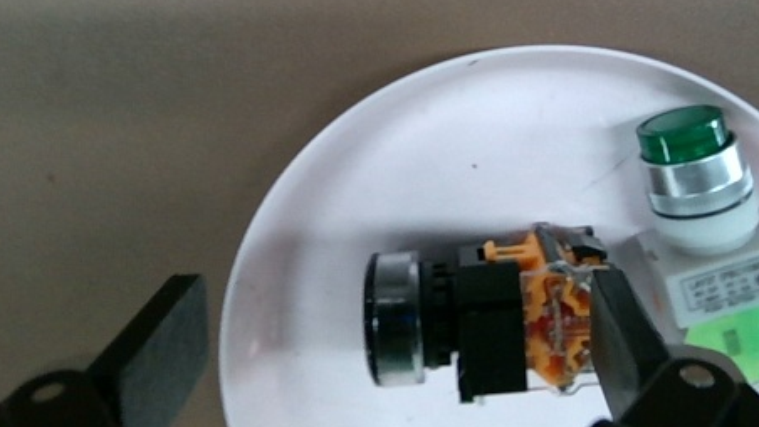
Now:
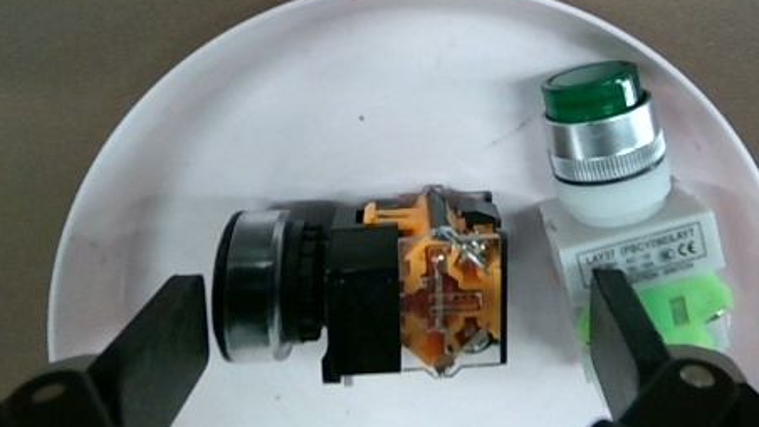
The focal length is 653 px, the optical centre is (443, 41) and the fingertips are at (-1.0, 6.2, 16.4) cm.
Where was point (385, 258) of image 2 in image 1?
[508, 290]
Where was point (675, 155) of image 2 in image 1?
out of view
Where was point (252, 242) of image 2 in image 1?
[393, 281]
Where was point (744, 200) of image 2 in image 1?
out of view
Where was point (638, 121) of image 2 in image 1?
[729, 161]
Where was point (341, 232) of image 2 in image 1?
[467, 269]
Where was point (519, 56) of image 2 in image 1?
[613, 104]
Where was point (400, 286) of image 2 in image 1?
[523, 315]
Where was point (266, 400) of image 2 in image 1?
[399, 422]
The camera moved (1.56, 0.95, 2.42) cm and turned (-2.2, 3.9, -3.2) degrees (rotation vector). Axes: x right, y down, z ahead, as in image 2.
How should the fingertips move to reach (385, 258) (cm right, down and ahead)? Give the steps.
Same point in image 1: (508, 290)
Lens distortion: small
Without the rotation = (508, 290) rotated by (2.2, -3.9, 3.2) degrees = (450, 263)
Parallax in x = 450 − 385 = 65 px
Pixels from centre = 450 − 443 = 7 px
Depth = (focal length × move right − pixels from centre × move ahead) ÷ parallax = (653 × 1.56 − 7 × 2.42) ÷ 65 = (1018.68 − 16.94) ÷ 65 = 1001.74 ÷ 65 = 15.4 cm
Right of the camera = (x − centre x) × depth ÷ focal length = (385 − 443) × 15.4 ÷ 653 = -1.4 cm
Down from the camera = (y − centre y) × depth ÷ focal length = (258 − 41) × 15.4 ÷ 653 = 5.1 cm
Offset = (right, down, depth) − fingertips = (-1.4, 5.1, 15.4) − (-1.0, 6.2, 16.4) = (-0.4, -1.1, -1.0) cm
Between the fingers? maybe
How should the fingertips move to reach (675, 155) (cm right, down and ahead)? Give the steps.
Same point in image 1: out of view, so can't triangulate
Depth ≈ 16.3 cm
Right of the camera = (x − centre x) × depth ÷ focal length = (675 − 443) × 16.3 ÷ 653 = 5.8 cm
Down from the camera = (y − centre y) × depth ÷ focal length = (155 − 41) × 16.3 ÷ 653 = 2.8 cm
Offset = (right, down, depth) − fingertips = (5.8, 2.8, 16.3) − (-1.0, 6.2, 16.4) = (6.8, -3.4, -0.1) cm
Between the fingers? no
